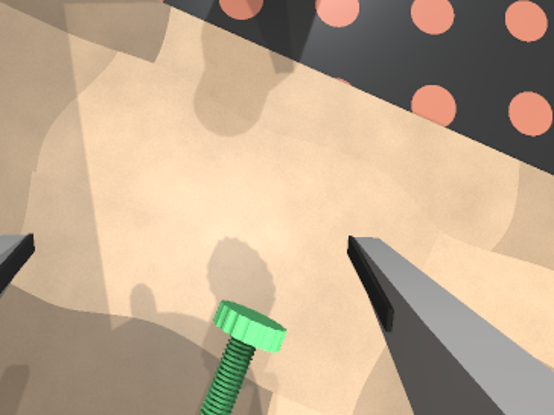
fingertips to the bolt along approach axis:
1.0 in
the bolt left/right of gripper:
Right
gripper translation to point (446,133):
Right: 4.5 in, then up: 0.5 in, then forward: 3.4 in
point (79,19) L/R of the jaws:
Left
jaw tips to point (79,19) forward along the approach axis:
4.0 in
